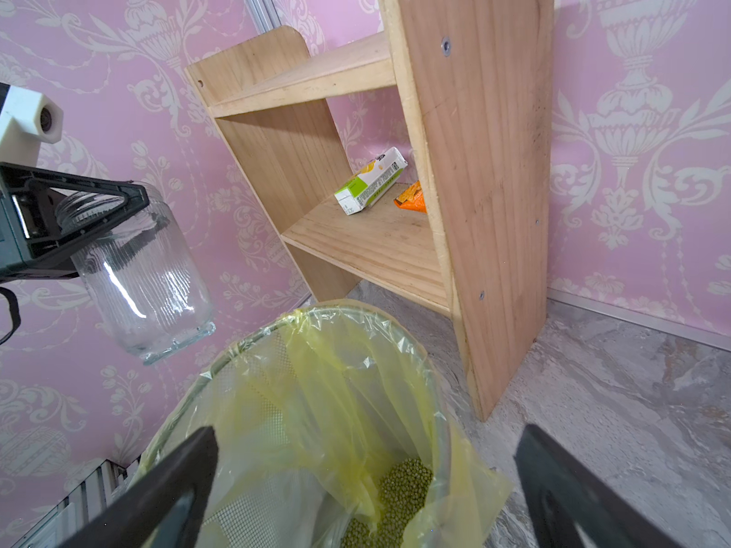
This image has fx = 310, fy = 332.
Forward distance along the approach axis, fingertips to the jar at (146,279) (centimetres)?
That'd be 16.1 cm.
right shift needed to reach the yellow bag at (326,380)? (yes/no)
No.
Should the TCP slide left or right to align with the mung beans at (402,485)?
That's right.
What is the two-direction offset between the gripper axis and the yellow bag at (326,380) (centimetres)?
It's 3.9 cm to the left and 15.2 cm down.
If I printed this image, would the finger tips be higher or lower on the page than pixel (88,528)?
In the image, the finger tips appear higher than pixel (88,528).
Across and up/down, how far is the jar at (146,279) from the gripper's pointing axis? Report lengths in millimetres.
In the gripper's frame, pointing the fingers straight at the jar at (146,279) calls for a shift of 182 mm to the left and 34 mm down.
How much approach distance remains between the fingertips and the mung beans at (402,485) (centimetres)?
Looks like 17.0 cm.
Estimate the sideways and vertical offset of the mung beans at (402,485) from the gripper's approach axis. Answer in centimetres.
Aligning the claw with the mung beans at (402,485) in gripper coordinates takes 4.7 cm to the right and 31.1 cm down.
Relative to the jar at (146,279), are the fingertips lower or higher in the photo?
The fingertips are lower in the photo.
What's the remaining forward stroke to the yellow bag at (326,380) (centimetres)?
17.6 cm from the fingertips.
